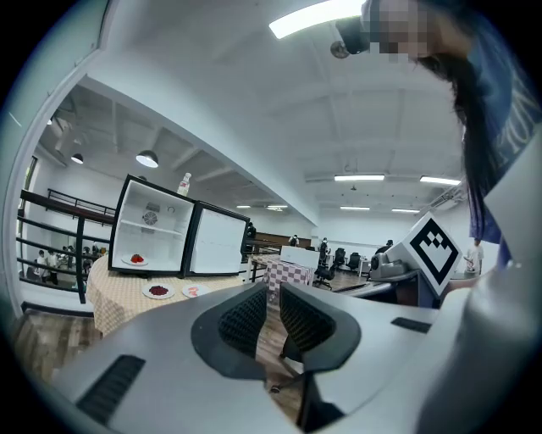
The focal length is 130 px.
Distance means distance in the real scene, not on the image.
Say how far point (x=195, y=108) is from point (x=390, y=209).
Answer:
Measured in 3D, the distance from point (x=195, y=108) to point (x=390, y=209) is 7.82 m.
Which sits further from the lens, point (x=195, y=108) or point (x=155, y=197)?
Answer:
Between point (x=155, y=197) and point (x=195, y=108), the more distant from the lens is point (x=195, y=108).
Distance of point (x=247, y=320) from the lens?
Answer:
Point (x=247, y=320) is at a depth of 0.08 m.
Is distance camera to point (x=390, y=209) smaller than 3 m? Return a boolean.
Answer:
False
